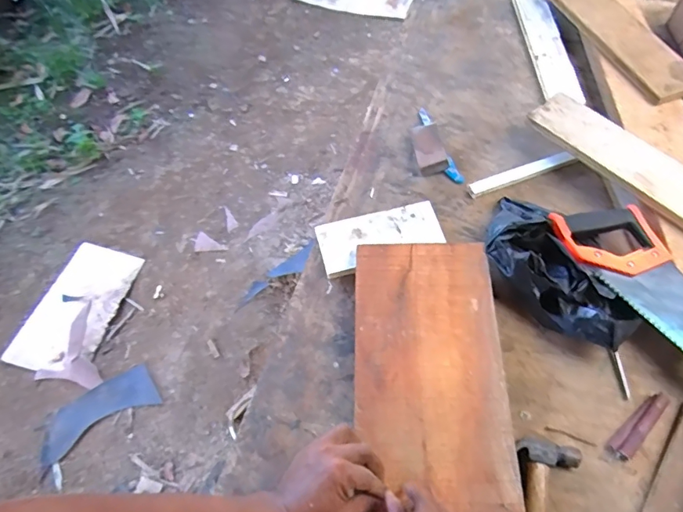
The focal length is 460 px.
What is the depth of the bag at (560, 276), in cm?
67.1
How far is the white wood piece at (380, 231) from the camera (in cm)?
73.2
